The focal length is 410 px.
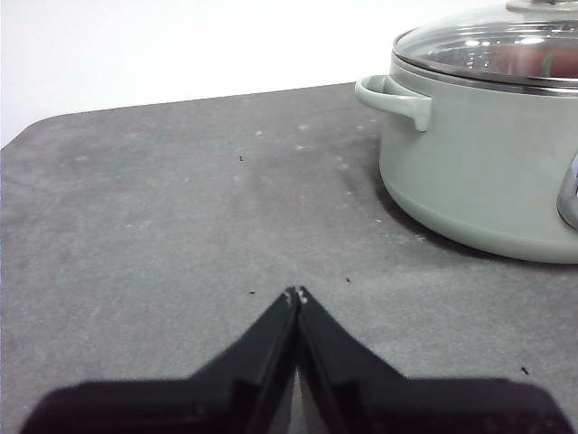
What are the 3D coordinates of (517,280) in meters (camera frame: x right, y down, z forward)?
(0.162, 0.046, 0.303)

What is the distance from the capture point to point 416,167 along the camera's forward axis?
31.9cm

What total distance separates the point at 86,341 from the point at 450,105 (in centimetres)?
29.4

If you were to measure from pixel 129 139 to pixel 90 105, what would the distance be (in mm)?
190

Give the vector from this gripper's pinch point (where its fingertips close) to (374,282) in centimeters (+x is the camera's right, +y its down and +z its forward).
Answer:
(6.0, 2.3, 18.1)

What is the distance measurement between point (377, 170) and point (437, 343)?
0.241m

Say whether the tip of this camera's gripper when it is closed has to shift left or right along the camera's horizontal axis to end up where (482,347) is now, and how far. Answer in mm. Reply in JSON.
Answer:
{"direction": "right", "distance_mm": 117}

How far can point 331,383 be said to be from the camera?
75mm

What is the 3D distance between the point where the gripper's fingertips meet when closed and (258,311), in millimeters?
170

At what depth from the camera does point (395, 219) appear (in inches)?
15.00

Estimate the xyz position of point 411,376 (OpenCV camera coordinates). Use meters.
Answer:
(0.068, 0.094, 0.244)

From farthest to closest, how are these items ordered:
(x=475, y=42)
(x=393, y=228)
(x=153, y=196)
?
(x=153, y=196) > (x=475, y=42) > (x=393, y=228)

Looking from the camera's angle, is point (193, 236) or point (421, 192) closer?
point (421, 192)

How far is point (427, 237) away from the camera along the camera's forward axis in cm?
35.4

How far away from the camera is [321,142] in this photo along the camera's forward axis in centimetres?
54.1

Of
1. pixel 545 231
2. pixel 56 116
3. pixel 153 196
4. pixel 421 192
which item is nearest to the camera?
pixel 545 231

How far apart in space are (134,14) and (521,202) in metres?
0.648

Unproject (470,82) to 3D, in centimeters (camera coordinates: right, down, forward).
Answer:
(11.2, -8.6, 26.3)

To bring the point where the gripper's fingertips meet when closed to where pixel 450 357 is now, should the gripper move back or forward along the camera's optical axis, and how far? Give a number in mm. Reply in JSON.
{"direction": "forward", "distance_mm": 121}

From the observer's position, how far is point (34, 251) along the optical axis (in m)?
0.373

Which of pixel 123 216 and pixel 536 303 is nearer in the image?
pixel 536 303

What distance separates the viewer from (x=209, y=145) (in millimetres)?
559

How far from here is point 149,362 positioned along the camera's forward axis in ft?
0.869

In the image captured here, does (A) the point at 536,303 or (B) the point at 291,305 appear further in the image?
(A) the point at 536,303

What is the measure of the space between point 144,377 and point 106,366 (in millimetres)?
29

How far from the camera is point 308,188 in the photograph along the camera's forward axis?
0.442 meters

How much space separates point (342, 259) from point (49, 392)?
8.67 inches
